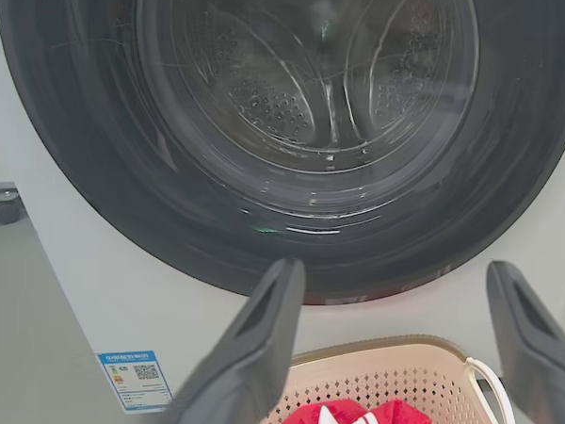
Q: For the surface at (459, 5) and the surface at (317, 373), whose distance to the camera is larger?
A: the surface at (317, 373)
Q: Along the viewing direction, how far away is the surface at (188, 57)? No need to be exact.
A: 18 in
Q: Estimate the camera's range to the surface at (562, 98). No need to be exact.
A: 14 in
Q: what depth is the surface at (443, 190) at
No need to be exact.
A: 17 in
